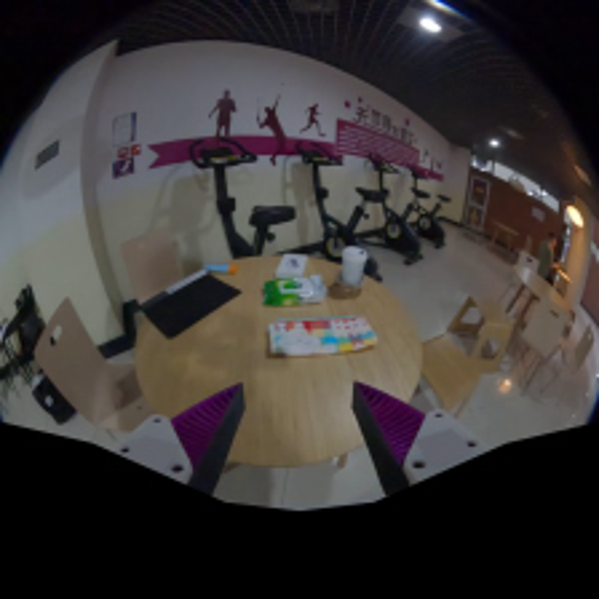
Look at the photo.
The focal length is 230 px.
distance the white cup located at (354,266) and the point at (330,209)
roughly 2.53m
From where the camera stands, is the folded towel located at (322,338) or the round wooden table located at (228,375) closer?
the round wooden table
From where this photo was taken, how far away is the point at (381,121)?
roughly 2.75m
